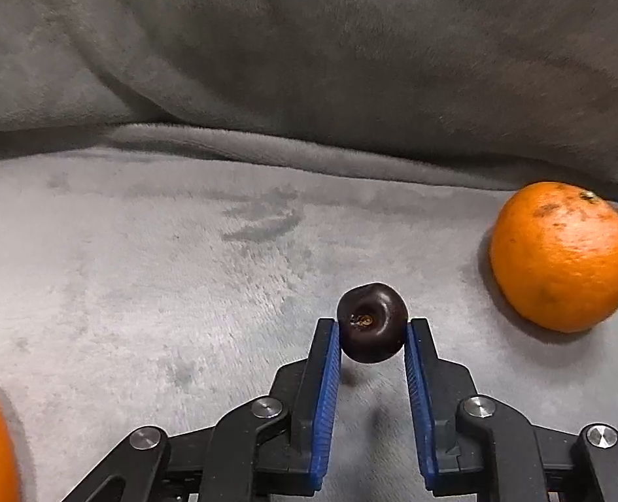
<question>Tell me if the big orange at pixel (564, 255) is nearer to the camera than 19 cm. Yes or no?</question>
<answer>yes</answer>
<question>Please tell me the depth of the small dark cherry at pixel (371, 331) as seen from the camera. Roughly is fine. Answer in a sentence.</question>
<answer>It's about 11 cm away.</answer>
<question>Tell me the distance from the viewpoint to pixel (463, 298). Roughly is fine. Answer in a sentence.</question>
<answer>The depth is 17 cm.</answer>
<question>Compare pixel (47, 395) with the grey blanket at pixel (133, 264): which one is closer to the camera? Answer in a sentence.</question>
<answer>Pixel (47, 395) is nearer the lens.</answer>
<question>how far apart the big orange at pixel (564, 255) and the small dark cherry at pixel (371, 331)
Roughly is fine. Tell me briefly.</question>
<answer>Close to 8 cm.</answer>
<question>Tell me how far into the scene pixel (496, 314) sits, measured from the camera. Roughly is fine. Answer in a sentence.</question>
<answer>It's roughly 16 cm from the lens.</answer>
